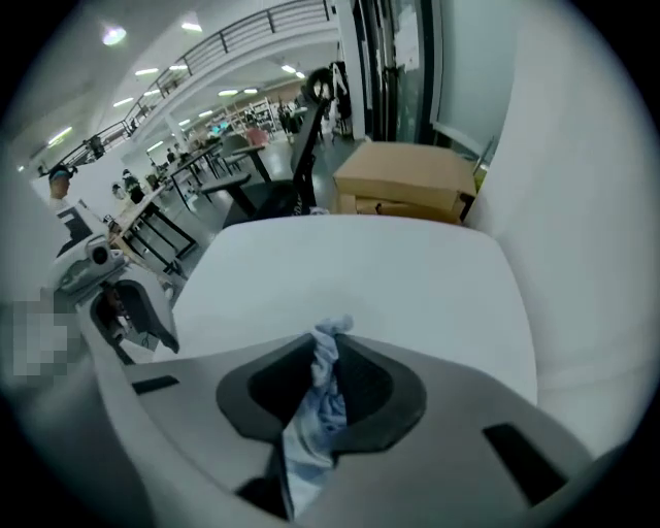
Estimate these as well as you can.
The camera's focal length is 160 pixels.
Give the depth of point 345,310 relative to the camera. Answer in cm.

approx. 19.3 cm

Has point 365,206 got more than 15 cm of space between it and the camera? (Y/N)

Y

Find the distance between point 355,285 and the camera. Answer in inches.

approx. 8.4 in

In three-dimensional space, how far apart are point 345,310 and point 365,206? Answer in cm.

approx. 23.7 cm

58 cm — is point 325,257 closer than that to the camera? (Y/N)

Y

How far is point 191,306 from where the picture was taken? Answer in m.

approx. 0.219 m

